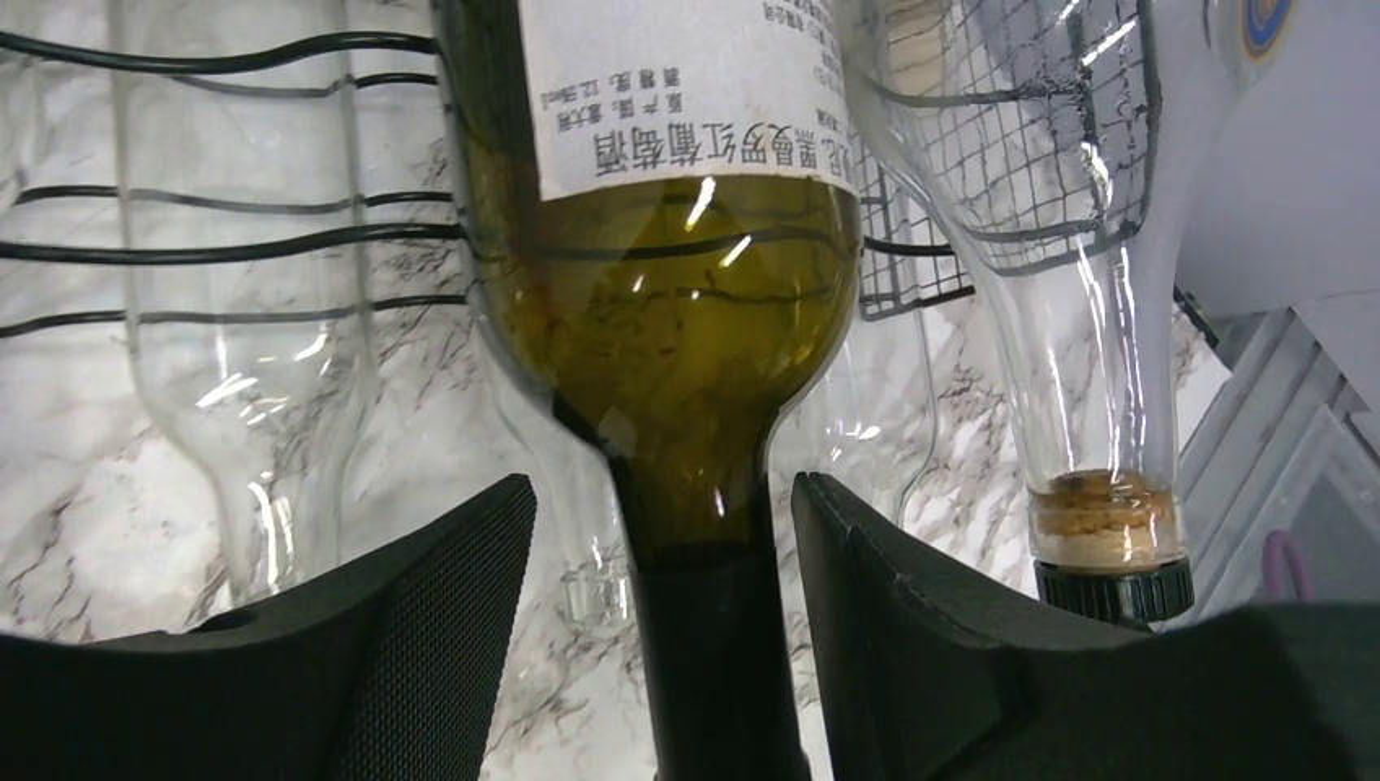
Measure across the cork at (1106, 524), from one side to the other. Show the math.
Real span ≈ 2.0 cm
Opposite edges: (1106, 471), (1106, 571)
Span in pixels = 571 - 471 = 100 px
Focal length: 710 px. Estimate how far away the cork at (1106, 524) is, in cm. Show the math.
Distance = focal length · real span / span in pixels = 710 · 2.0 / 100 = 14.2 cm
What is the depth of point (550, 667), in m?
0.264
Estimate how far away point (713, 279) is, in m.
0.106
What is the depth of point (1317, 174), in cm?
34.2
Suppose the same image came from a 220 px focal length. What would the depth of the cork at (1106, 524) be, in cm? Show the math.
Distance = focal length · real span / span in pixels = 220 · 2.0 / 100 = 4.4 cm
